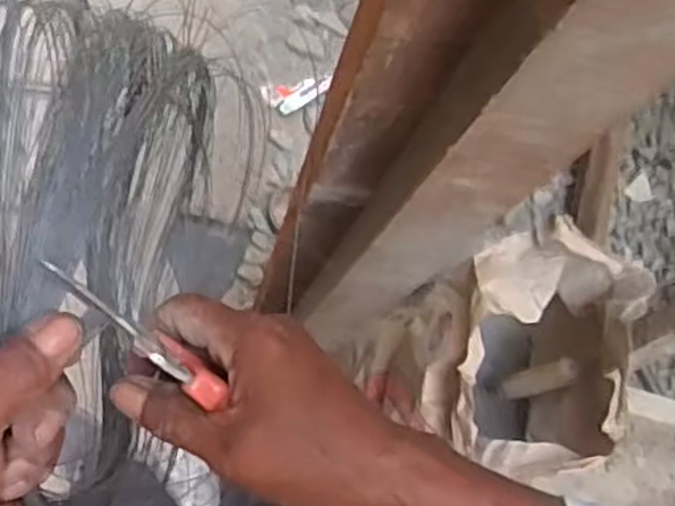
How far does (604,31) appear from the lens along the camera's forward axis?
331 millimetres

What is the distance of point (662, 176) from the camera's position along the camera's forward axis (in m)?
1.478

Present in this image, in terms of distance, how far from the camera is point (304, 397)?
358mm

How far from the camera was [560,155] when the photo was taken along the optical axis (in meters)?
0.436

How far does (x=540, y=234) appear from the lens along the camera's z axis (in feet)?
3.330

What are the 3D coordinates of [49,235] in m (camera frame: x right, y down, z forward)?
(-0.118, -0.006, 0.334)

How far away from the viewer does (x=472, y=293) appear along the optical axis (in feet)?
3.263

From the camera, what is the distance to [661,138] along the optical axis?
4.839 feet

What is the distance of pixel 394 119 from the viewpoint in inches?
21.59

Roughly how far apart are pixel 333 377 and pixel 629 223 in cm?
121.8

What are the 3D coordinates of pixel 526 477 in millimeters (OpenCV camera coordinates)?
(209, 254, 935)

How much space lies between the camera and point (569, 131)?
0.411 m

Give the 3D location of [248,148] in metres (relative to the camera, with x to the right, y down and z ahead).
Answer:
(-0.156, -0.175, 1.437)
